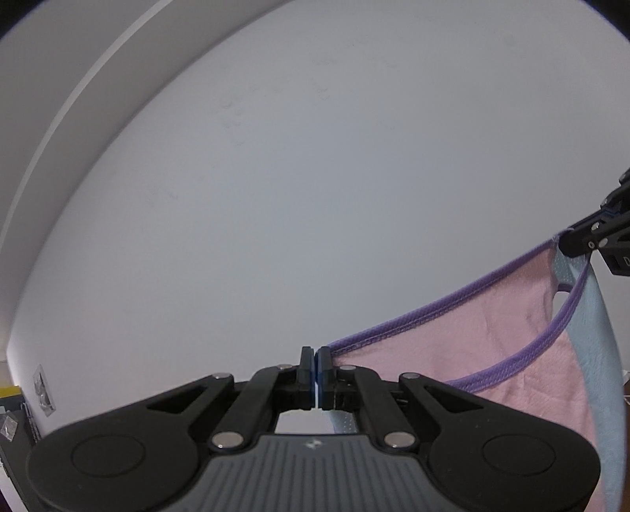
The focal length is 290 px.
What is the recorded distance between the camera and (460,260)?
2.079ft

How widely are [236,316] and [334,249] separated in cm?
32.5

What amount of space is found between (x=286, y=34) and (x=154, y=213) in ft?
2.553

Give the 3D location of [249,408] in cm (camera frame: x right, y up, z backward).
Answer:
(-1.9, -3.4, -7.6)

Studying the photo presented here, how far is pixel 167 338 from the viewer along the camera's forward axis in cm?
86.3

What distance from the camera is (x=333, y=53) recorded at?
707 millimetres

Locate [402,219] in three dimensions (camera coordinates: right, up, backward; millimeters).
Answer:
(206, 154, -671)

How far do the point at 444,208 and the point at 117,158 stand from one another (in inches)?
47.89

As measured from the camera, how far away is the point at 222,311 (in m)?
0.800

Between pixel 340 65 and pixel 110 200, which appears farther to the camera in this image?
pixel 110 200

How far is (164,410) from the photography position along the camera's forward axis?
7.4cm

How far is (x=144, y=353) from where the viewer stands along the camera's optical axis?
2.950ft

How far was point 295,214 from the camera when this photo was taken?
29.06 inches

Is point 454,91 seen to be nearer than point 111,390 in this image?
Yes

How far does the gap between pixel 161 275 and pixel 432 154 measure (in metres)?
0.869

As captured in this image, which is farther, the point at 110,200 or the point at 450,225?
the point at 110,200

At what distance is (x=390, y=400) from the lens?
8.0cm

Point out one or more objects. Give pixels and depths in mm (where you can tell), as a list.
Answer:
- plain white wall (315, 177): 723 mm
- pink garment (473, 339)
